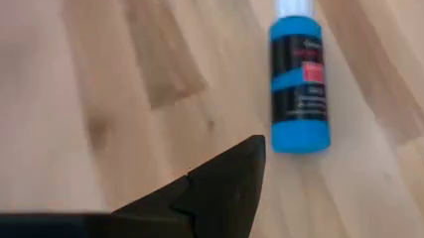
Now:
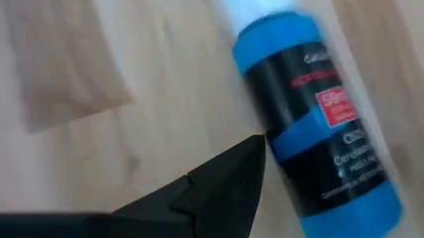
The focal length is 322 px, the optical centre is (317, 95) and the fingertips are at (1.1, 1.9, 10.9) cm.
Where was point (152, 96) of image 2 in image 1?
[219, 85]
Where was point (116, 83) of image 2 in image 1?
[198, 79]
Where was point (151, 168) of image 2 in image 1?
[221, 127]
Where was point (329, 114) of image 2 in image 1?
[306, 74]
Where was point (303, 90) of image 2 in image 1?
[296, 57]
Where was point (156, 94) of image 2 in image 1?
[222, 84]
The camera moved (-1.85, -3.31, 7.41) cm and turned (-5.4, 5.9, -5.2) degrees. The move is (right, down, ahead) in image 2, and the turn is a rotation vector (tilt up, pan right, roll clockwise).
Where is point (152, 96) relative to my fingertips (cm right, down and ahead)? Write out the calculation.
Match in image 1: (219, 85)
Lens distortion: small
With the camera's turn undone = (219, 85) rotated by (5.4, -5.9, 5.2) degrees = (183, 43)
Parallax in y = 43 − 96 = -53 px
Pixels from centre = 43 − 95 = -52 px
Depth = (focal length × move down − pixels from centre × move ahead) / parallax = (322 × (-3.31) − (-52) × 7.41) / (-53) = (-1065.82 − (-385.32)) / (-53) = -680.5 / (-53) = 12.8 cm
Right of the camera = (x − centre x) × depth / focal length = (152 − 317) × 12.8 / 322 = -6.6 cm
Down from the camera = (y − centre y) × depth / focal length = (96 − 95) × 12.8 / 322 = 0.0 cm
From the fingertips = (right, down, depth) − fingertips = (-6.6, 0.0, 12.8) − (1.1, 1.9, 10.9) = (-7.7, -1.9, 1.9) cm
Is that point where the fingertips would close? no
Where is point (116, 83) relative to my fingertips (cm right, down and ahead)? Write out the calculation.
Match in image 1: (198, 79)
Lens distortion: small
With the camera's turn undone = (198, 79) rotated by (5.4, -5.9, 5.2) degrees = (161, 34)
Parallax in y = 34 − 83 = -49 px
Pixels from centre = 34 − 95 = -61 px
Depth = (focal length × move down − pixels from centre × move ahead) / parallax = (322 × (-3.31) − (-61) × 7.41) / (-49) = (-1065.82 − (-452.01)) / (-49) = -613.81 / (-49) = 12.5 cm
Right of the camera = (x − centre x) × depth / focal length = (116 − 317) × 12.5 / 322 = -7.8 cm
Down from the camera = (y − centre y) × depth / focal length = (83 − 95) × 12.5 / 322 = -0.5 cm
From the fingertips = (right, down, depth) − fingertips = (-7.8, -0.5, 12.5) − (1.1, 1.9, 10.9) = (-8.9, -2.4, 1.6) cm
Is that point where the fingertips would close? no
